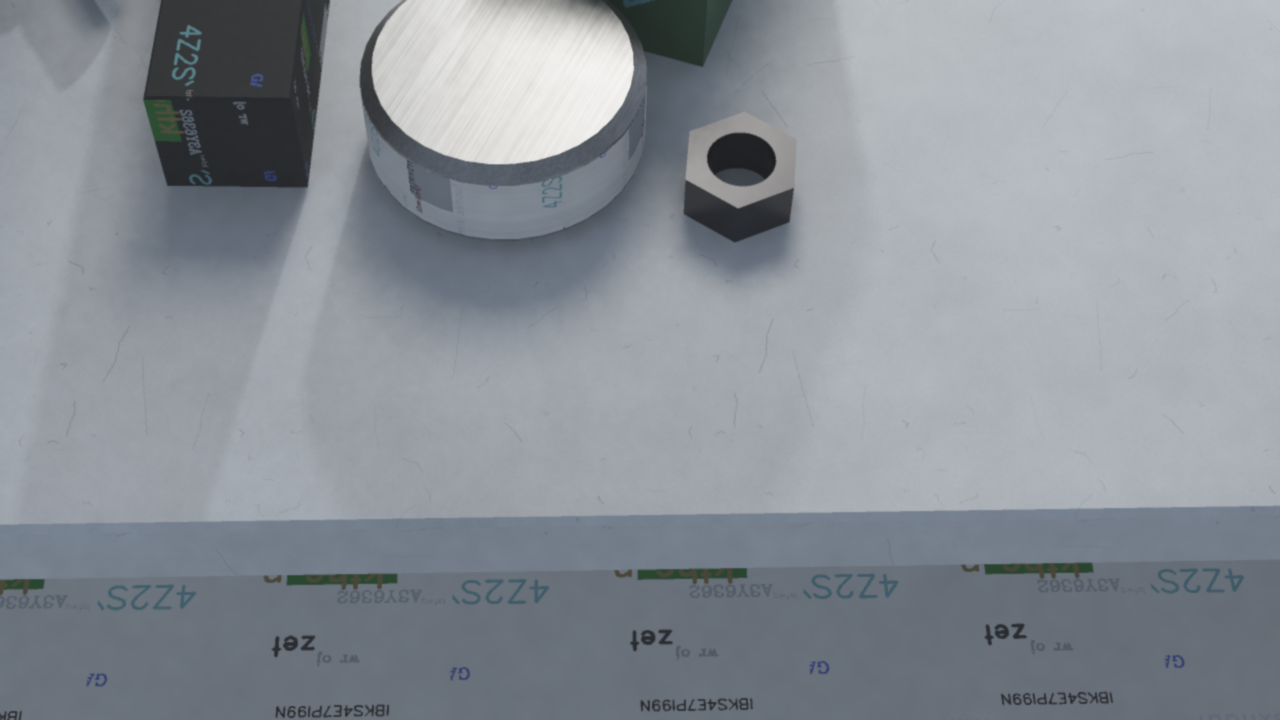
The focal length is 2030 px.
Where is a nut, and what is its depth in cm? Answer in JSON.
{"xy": [742, 152], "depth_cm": 61.6}
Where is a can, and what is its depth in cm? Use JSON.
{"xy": [504, 112], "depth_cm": 58.7}
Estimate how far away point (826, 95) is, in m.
0.639
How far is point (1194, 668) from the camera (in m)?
1.484
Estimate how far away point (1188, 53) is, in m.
0.652
